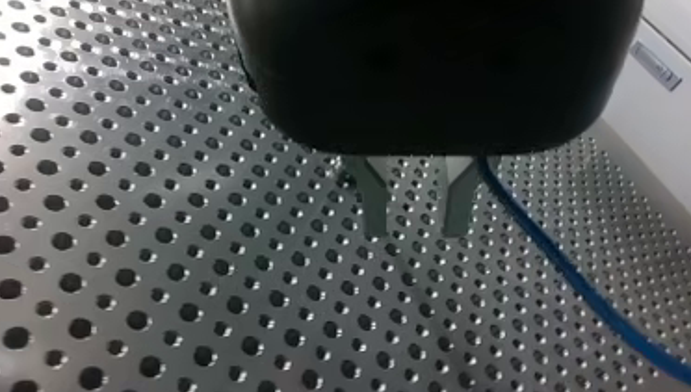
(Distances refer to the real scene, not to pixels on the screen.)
Operator: Distance from point <424, 227> to point <184, 318>? Roughly is fine. Tell me briefly.
Robot: Estimated: 16 cm.
Operator: Tell me which of point <621, 203> and point <73, 216> sits nearer to the lens. Answer in a sentence.
Robot: Point <73, 216> is the nearer one.
Operator: what's the real distance point <415, 212> to point <34, 190>
Roughly is fine. Tell me briefly.
Robot: ~20 cm
